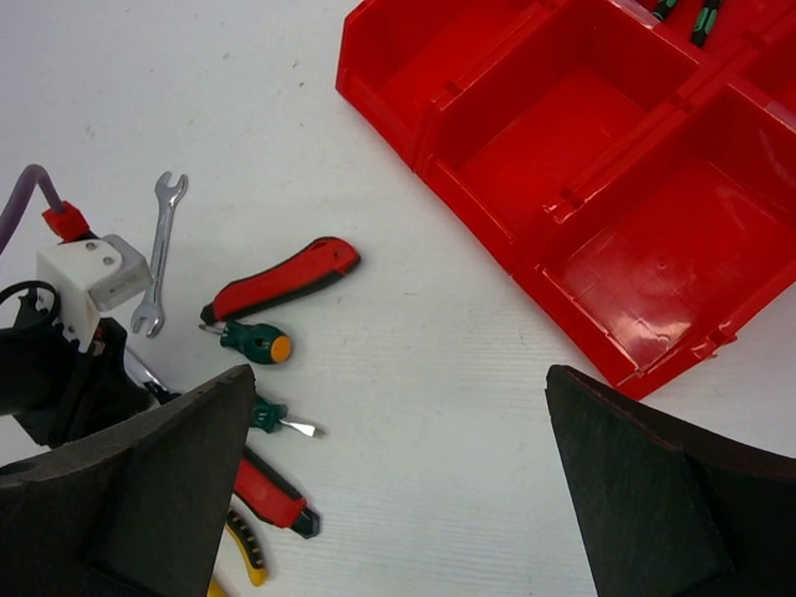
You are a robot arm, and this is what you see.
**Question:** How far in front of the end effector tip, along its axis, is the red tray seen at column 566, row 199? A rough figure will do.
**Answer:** 17 centimeters forward.

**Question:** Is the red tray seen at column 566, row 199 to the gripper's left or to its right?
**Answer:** Right, judging by the image.

